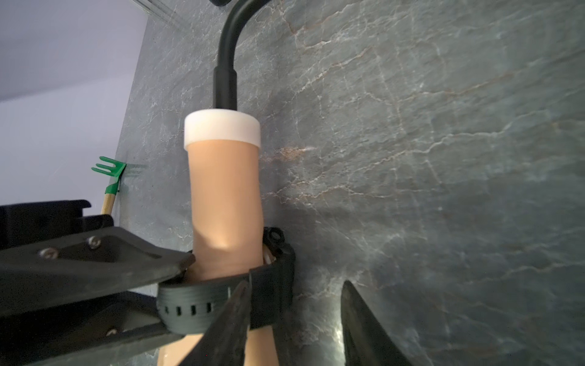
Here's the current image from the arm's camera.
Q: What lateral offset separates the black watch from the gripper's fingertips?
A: 49 millimetres to the left
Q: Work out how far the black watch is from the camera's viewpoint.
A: 94 millimetres
